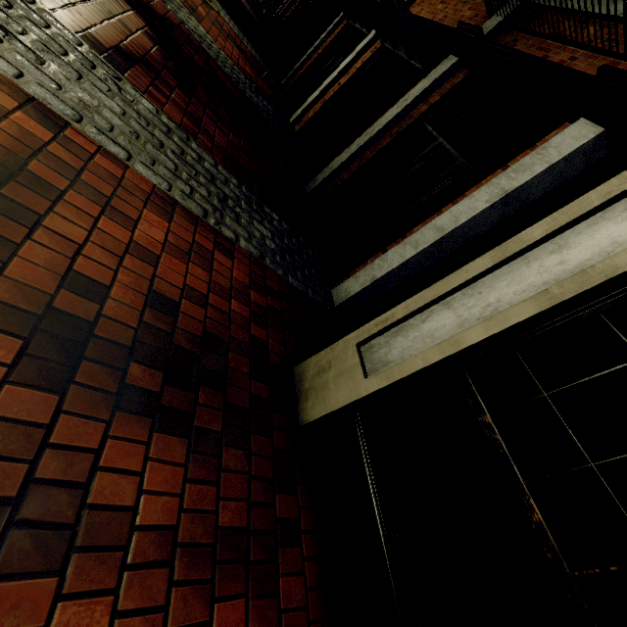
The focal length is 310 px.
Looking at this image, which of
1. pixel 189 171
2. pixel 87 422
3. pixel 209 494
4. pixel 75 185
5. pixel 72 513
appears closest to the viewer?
pixel 72 513

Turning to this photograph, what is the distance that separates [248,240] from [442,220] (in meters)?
2.17

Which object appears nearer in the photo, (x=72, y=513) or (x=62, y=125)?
(x=72, y=513)

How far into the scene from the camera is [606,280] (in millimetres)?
1484

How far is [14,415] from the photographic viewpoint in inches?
44.9

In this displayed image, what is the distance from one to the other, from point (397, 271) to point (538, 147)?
1926mm

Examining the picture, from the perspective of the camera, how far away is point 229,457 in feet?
5.72

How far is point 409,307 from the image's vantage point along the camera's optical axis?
2.14 meters

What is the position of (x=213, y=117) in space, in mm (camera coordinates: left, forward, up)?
(1366, 4266, 2673)

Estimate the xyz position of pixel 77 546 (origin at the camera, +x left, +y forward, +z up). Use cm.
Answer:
(83, 110, -82)

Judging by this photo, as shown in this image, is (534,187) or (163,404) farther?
(534,187)

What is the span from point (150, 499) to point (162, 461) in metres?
0.16

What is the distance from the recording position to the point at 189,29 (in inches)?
218

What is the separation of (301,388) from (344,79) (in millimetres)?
8504

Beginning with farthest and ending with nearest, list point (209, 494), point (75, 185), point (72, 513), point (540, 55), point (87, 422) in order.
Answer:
point (540, 55) → point (75, 185) → point (209, 494) → point (87, 422) → point (72, 513)

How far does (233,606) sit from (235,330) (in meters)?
1.52

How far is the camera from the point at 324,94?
8305mm

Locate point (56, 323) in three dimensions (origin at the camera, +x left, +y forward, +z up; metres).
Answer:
(1.16, 1.42, -0.05)

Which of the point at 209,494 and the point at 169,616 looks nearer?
the point at 169,616

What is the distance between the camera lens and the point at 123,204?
2121mm

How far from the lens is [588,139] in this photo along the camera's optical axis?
2844 mm

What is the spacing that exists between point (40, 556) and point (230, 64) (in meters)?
8.31

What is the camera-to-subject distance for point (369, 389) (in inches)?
81.0
